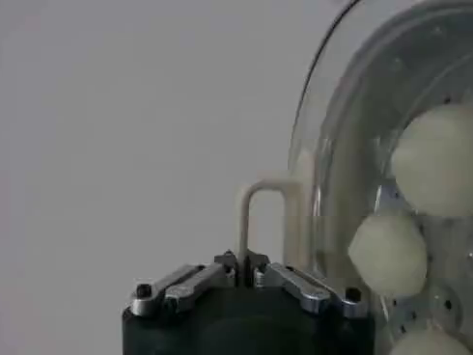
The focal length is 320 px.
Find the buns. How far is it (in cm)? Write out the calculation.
Position in the image: (450, 160)
Opposite edges: (449, 102), (449, 217)
Apparent size = 217 - 102 = 115 px
Physical size ≈ 7.4 cm
Distance from the camera = focal length * physical size / apparent size = 320 * 7.4 / 115 = 20.6 cm
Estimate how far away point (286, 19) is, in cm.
46.4
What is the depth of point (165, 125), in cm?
46.8
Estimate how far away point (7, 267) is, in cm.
47.0
